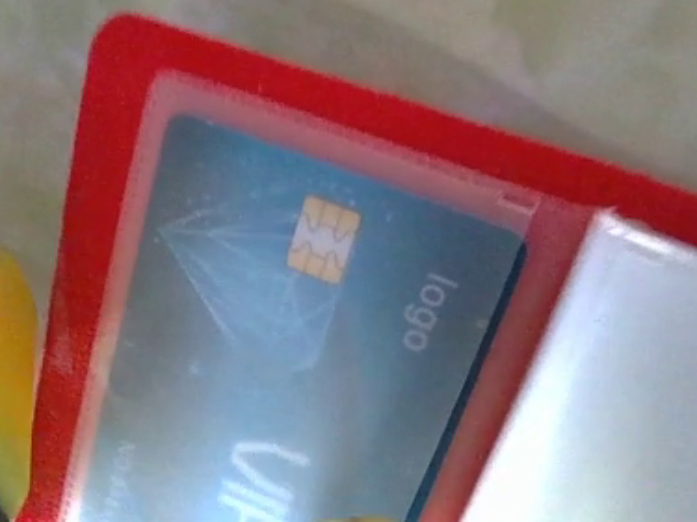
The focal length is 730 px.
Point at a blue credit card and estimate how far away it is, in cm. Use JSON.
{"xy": [315, 305], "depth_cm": 10.4}
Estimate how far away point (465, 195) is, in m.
0.095
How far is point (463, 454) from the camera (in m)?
0.103
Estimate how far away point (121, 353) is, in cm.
11.4
